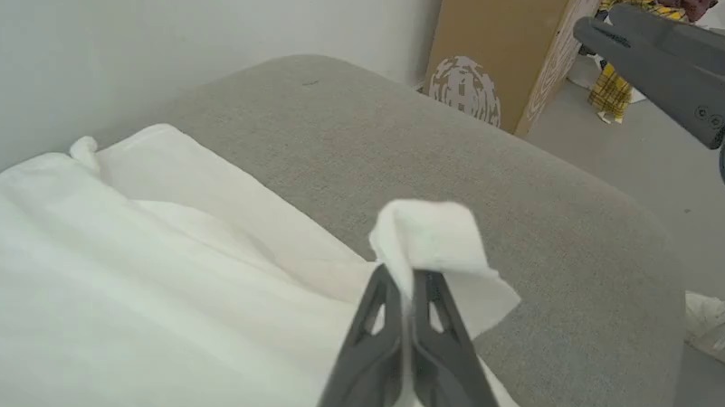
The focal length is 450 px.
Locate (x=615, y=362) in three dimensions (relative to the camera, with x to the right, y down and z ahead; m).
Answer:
(0.166, 0.105, 0.269)

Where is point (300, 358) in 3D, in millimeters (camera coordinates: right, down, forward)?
(-32, 81, 235)

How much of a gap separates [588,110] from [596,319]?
1.114 m

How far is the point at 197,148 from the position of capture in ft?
1.160

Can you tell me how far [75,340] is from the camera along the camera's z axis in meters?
0.233

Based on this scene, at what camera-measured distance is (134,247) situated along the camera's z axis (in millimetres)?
276

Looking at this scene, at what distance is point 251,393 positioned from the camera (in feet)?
0.726

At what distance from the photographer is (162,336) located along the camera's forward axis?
0.238 meters

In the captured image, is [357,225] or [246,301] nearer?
[246,301]

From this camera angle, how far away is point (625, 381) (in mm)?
260

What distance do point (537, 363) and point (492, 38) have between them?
0.828 meters

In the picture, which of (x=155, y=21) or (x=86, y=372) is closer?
(x=86, y=372)

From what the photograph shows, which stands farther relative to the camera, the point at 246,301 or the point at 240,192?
the point at 240,192

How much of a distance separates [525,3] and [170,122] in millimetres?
739

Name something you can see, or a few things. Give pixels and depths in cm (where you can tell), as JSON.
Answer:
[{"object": "cardboard box", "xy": [515, 5], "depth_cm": 86.0}, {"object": "white cuff", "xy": [435, 237]}]

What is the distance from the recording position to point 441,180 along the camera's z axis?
1.181 ft

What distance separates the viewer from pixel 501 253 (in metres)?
0.315

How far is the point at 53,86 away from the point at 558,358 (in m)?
0.520
